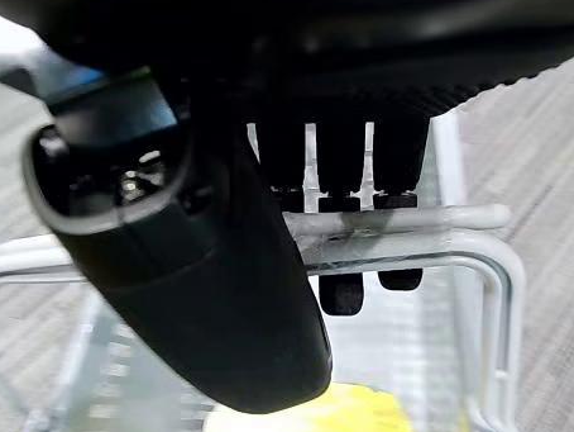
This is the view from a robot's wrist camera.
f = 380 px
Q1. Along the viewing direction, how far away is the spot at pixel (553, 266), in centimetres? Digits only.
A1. 65.3

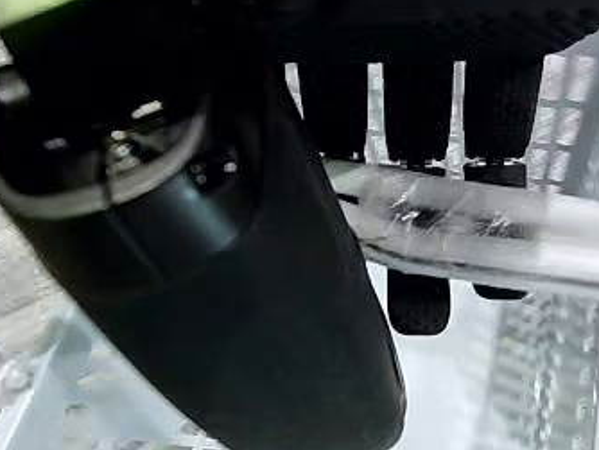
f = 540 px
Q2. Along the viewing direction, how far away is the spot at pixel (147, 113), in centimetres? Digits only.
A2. 6.3

